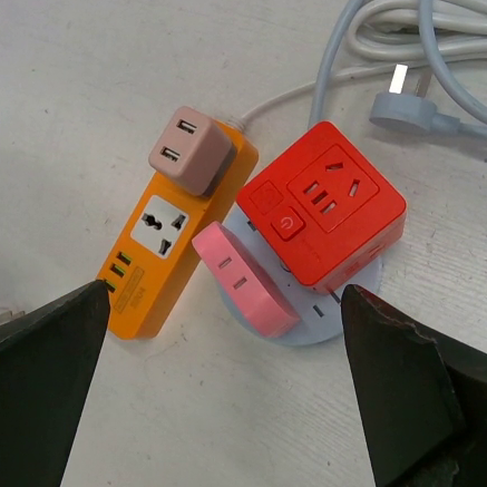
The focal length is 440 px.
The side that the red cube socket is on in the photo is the right.
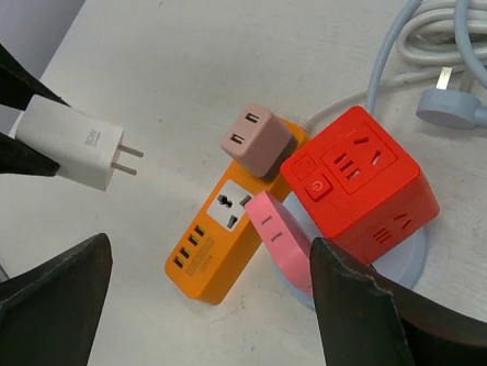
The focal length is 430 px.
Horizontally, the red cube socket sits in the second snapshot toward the right.
